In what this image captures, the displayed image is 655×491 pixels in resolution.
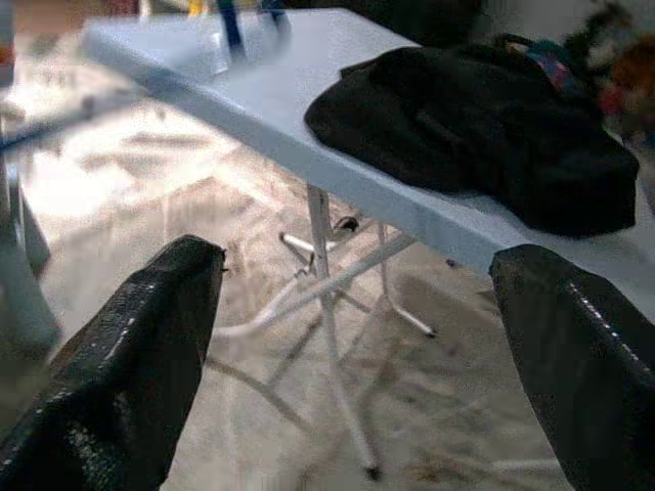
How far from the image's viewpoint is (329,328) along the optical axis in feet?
2.765

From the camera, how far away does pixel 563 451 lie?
75 mm

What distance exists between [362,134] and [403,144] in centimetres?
4.3

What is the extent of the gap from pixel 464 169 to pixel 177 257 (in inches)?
14.90

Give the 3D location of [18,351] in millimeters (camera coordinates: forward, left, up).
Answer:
(901, 671, -239)

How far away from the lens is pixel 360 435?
904 mm

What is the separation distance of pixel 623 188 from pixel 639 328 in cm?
39.5

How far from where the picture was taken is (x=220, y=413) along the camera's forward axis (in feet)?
3.015

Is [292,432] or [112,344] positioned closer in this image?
[112,344]

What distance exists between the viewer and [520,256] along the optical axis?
9.3cm

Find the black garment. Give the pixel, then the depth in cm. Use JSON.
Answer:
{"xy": [481, 127], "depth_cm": 40.2}

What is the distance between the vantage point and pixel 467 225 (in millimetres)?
382

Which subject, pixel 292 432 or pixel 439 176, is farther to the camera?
pixel 292 432

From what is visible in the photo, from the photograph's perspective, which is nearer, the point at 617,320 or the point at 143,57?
the point at 617,320

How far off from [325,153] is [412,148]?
3.43 inches

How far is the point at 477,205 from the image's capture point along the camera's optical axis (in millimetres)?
415

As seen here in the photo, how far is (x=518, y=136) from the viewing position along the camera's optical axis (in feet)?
1.289

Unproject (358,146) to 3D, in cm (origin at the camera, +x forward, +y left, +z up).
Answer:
(41.9, -3.2, 9.6)
